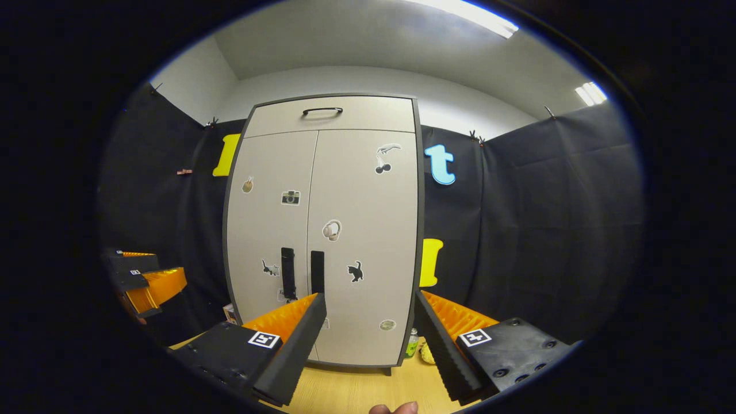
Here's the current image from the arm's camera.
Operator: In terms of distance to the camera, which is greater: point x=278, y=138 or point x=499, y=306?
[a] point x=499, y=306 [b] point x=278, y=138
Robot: a
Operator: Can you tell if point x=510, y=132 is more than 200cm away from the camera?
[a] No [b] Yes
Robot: a
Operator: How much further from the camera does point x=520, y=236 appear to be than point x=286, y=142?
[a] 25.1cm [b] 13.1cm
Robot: a
